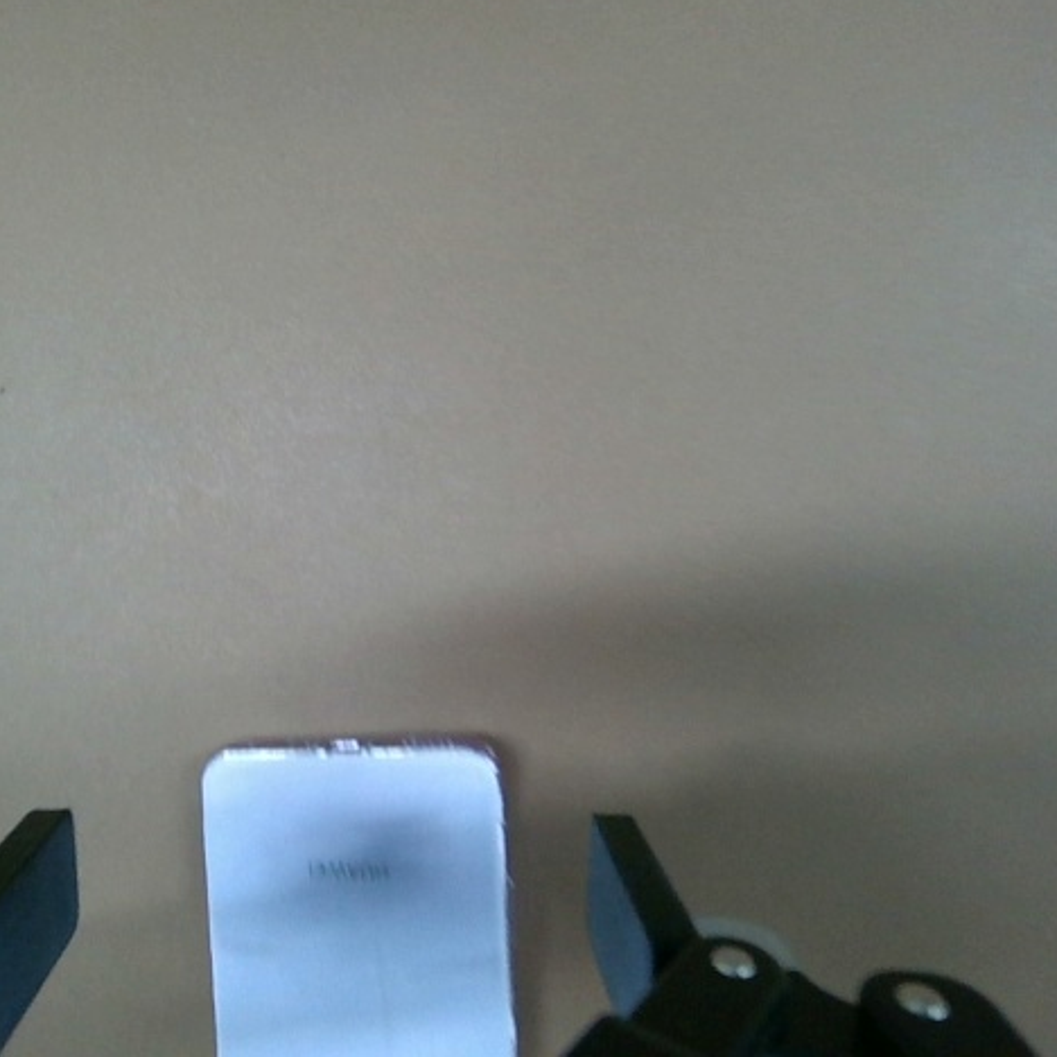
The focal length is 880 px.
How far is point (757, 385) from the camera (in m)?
0.219
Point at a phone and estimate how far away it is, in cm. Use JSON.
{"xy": [355, 852], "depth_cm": 21.0}
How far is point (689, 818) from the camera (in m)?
0.219
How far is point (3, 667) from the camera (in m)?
0.239
